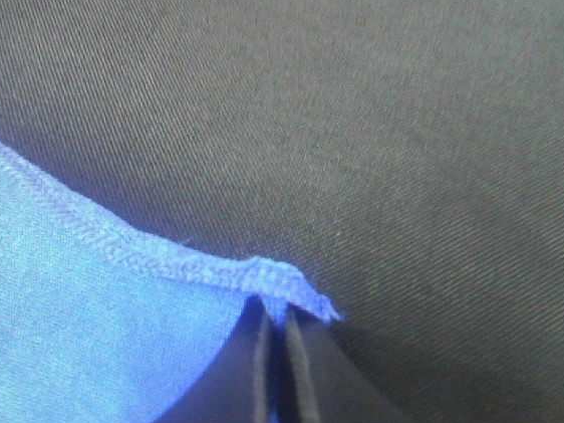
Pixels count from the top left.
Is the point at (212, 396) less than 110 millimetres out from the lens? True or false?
True.
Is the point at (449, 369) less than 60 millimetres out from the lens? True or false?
False.
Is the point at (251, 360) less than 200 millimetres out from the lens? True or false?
True.
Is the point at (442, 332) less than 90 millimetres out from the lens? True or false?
False.
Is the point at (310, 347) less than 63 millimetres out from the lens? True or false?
False.
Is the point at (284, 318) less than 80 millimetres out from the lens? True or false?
False.
